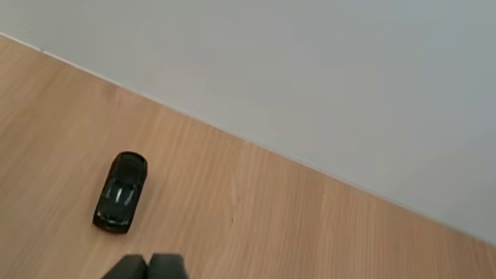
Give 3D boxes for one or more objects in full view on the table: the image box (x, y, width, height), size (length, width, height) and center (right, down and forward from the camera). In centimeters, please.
- black toy car: [93, 151, 55, 83]; [6.4, 2.7, 2.0]; [-9.3, 4.0, 37.8] cm

